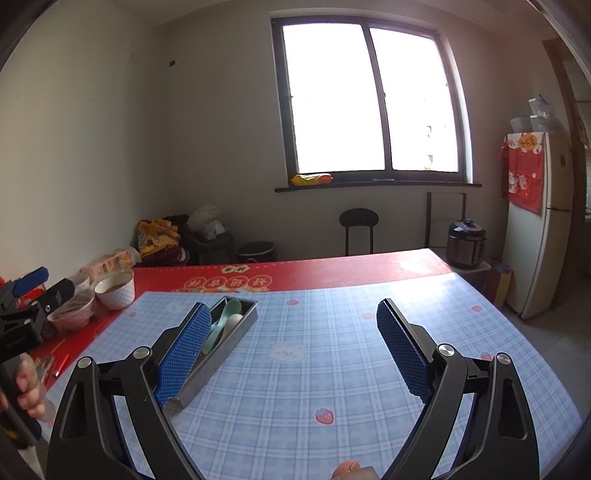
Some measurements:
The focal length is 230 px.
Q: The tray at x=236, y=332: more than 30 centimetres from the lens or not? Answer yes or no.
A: Yes.
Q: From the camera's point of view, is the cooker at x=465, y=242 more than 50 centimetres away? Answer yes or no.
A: Yes.
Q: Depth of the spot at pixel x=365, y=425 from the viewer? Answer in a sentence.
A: The camera is separated from the spot at pixel x=365, y=425 by 22 centimetres.
